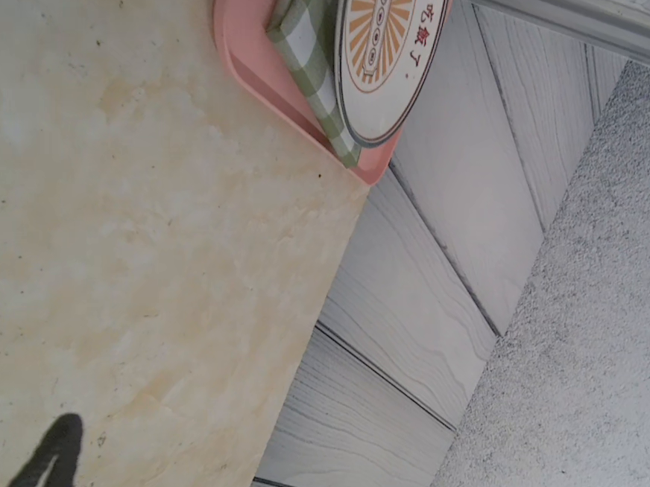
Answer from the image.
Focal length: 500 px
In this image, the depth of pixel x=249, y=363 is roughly 516 millimeters.
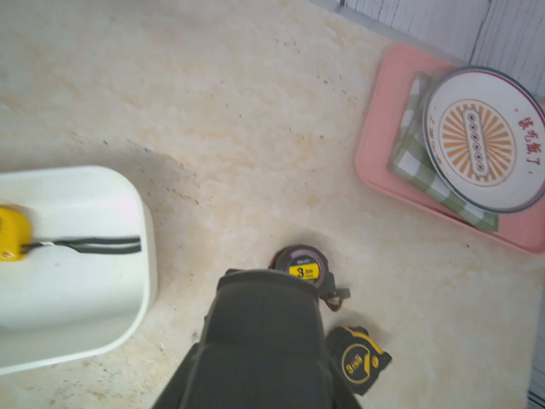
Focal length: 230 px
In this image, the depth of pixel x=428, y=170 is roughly 322 millimeters.
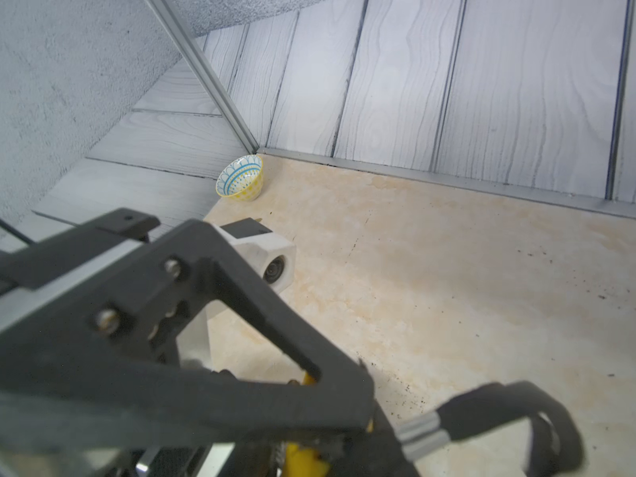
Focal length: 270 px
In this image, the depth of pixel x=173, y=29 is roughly 551 millimeters.
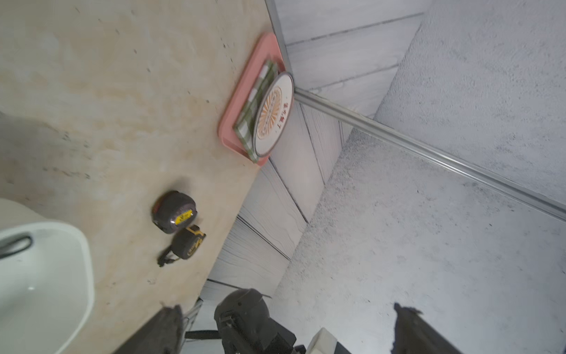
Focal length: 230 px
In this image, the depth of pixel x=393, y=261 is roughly 689 millimeters.
